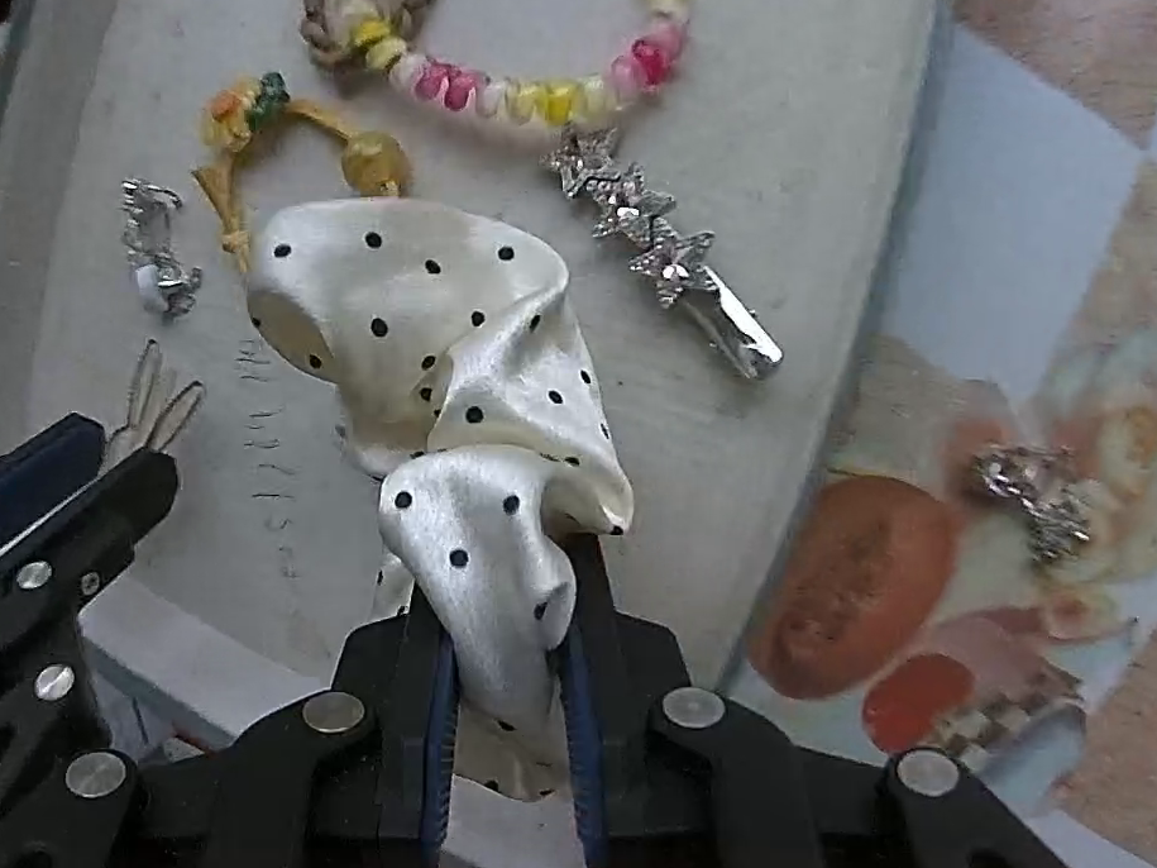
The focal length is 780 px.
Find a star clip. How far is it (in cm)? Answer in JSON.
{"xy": [656, 249], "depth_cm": 14.5}
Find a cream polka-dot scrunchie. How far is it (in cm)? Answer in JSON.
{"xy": [448, 363], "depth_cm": 12.0}
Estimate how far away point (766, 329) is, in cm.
14.5
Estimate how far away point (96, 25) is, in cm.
18.7
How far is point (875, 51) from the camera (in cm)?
13.4
